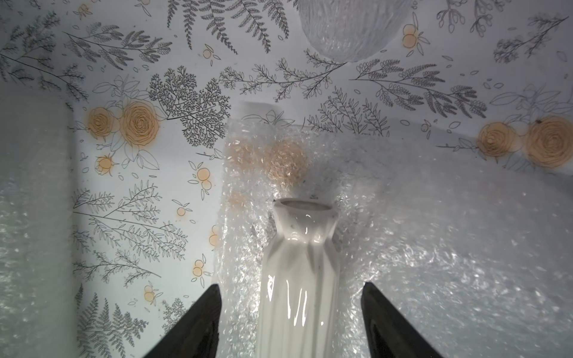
Point to a vase, then give the depth in cm.
(298,241), 13.8 cm
